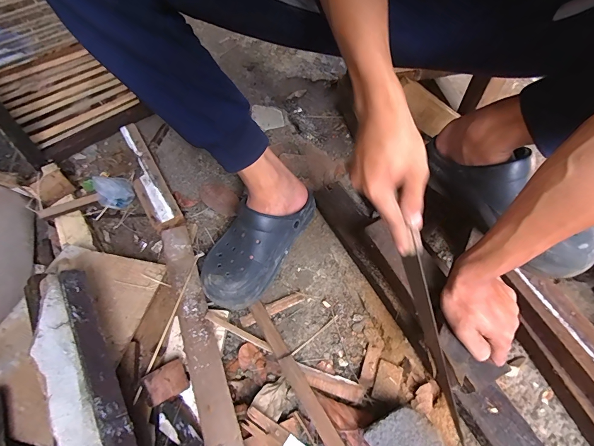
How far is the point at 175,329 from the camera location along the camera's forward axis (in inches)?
20.83

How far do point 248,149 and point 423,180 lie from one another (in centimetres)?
27.7

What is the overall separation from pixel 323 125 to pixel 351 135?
0.083 metres

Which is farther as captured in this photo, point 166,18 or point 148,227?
point 148,227

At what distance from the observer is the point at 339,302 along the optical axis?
1.961ft

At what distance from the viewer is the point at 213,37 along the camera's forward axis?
0.967 meters

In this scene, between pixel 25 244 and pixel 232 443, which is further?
pixel 25 244

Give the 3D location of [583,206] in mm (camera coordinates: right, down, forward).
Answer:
(240, -14, 279)

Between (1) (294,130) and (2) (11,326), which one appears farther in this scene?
(1) (294,130)

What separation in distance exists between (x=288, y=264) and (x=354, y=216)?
0.149m

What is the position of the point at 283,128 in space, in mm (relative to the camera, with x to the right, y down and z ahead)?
(-31, -224, 790)

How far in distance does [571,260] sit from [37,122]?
0.998m

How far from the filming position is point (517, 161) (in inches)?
17.03

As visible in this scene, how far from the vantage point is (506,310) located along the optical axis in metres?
0.397

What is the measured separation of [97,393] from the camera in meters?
0.380

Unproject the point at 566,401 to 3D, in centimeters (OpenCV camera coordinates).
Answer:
(38.6, 25.5, 47.7)

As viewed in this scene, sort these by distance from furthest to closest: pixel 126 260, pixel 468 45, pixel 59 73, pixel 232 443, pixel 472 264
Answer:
pixel 59 73 → pixel 126 260 → pixel 468 45 → pixel 232 443 → pixel 472 264

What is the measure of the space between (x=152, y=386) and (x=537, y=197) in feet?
1.657

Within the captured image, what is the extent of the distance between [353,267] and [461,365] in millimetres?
248

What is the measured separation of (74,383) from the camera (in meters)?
0.379

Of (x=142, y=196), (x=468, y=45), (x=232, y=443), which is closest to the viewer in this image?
(x=232, y=443)

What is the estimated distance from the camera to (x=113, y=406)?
0.378 m

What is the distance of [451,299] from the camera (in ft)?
1.312
